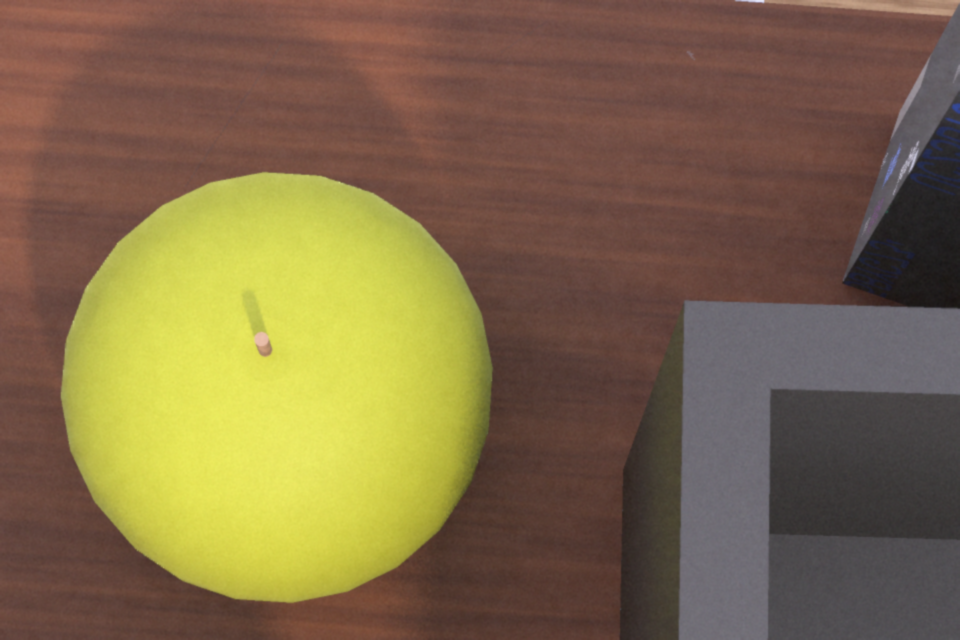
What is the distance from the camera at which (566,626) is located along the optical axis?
23.12 inches

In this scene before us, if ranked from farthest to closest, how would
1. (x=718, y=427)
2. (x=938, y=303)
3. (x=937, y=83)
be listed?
(x=938, y=303) → (x=937, y=83) → (x=718, y=427)

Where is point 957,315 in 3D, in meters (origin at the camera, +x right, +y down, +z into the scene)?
(0.069, -0.001, 0.427)

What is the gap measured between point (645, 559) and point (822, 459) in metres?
0.038

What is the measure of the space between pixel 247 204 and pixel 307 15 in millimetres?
86

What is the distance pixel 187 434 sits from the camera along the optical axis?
1.714ft

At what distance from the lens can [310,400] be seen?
0.521m

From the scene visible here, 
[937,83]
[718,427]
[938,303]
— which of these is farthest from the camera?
[938,303]

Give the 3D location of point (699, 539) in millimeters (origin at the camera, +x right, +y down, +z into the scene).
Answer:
(31, 31, 420)

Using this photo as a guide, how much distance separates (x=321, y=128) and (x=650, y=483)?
0.143 metres

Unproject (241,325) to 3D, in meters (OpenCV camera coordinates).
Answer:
(-0.042, 0.001, 0.522)

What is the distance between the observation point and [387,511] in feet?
1.746

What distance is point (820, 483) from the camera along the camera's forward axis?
20.34 inches

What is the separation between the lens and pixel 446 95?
1.997ft

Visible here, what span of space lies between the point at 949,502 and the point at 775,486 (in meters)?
0.036

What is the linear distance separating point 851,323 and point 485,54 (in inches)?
7.85

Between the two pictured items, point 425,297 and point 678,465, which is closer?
point 678,465

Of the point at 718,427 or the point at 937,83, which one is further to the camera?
the point at 937,83

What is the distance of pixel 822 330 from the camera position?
0.426m

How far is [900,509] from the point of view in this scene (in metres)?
0.547

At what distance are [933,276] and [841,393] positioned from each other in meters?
0.149

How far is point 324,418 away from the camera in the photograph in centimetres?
52.1

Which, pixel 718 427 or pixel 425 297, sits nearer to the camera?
pixel 718 427
